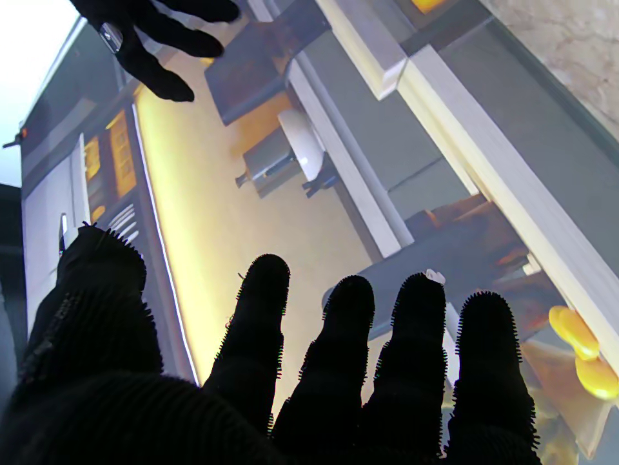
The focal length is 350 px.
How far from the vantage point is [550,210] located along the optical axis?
399 millimetres

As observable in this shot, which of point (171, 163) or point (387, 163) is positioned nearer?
point (387, 163)

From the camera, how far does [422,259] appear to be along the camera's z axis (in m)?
0.444

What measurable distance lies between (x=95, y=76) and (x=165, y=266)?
0.714 meters

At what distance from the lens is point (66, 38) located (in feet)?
3.739

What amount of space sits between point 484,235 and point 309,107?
1.115 ft

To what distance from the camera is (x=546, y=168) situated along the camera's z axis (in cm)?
41.2

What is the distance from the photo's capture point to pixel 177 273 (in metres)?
0.633

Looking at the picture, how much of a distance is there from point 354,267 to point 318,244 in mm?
67

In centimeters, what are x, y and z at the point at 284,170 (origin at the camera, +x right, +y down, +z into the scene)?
(-4.1, -10.0, 57.7)

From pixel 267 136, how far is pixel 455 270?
37.7cm

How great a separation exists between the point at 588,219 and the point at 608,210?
0.020 meters

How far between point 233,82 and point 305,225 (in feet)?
1.145

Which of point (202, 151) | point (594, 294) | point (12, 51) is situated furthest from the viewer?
point (12, 51)

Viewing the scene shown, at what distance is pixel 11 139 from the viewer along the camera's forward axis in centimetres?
143.8

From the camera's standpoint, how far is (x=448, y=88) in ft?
1.600

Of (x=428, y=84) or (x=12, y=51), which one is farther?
(x=12, y=51)

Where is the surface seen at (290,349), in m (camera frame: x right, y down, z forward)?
(-0.027, 0.166, 0.494)

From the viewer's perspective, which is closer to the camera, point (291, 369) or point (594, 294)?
point (594, 294)

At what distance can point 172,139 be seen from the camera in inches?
29.17

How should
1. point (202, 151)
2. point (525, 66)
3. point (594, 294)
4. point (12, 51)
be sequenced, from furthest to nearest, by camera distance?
point (12, 51) → point (202, 151) → point (525, 66) → point (594, 294)

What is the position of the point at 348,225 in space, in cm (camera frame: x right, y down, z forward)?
(5.5, -0.9, 50.1)

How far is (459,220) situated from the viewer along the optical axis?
1.434 feet
